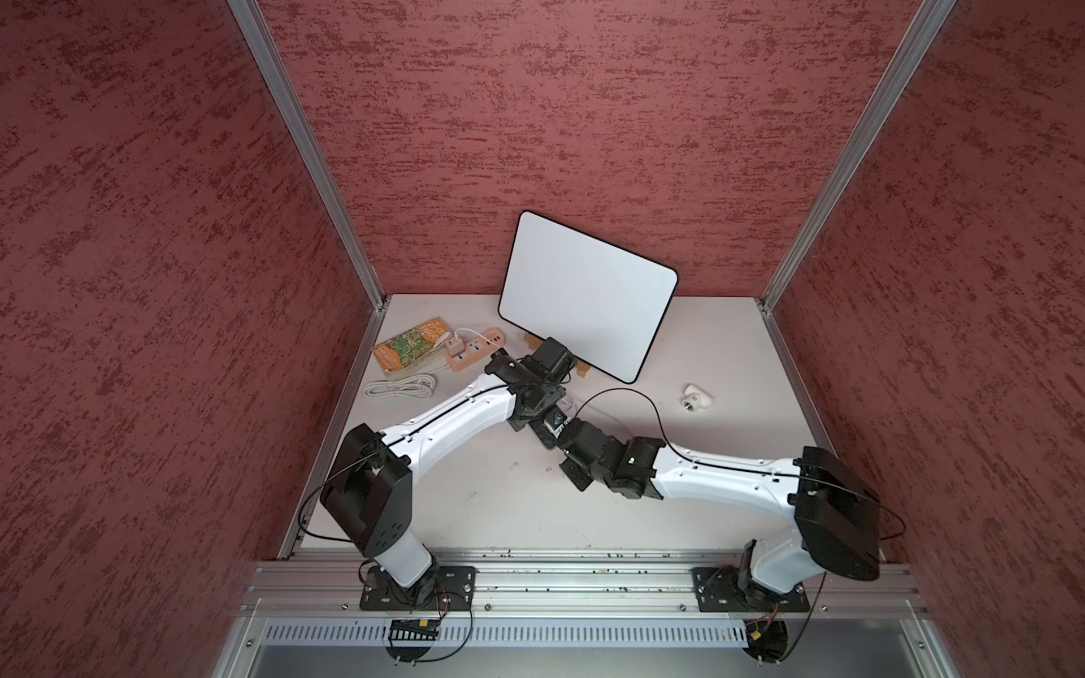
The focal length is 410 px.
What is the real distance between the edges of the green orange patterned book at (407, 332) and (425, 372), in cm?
13.4
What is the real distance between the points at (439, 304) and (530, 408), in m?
0.70
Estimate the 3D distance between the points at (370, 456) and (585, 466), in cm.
31.4
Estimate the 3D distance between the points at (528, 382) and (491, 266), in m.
0.67
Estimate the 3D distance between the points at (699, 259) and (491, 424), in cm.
85.2
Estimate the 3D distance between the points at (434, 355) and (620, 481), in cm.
63.6
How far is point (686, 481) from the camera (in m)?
0.53
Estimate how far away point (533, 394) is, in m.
0.60
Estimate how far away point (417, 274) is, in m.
1.20
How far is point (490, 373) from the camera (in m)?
0.59
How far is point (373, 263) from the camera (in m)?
1.18
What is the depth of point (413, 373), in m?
1.05
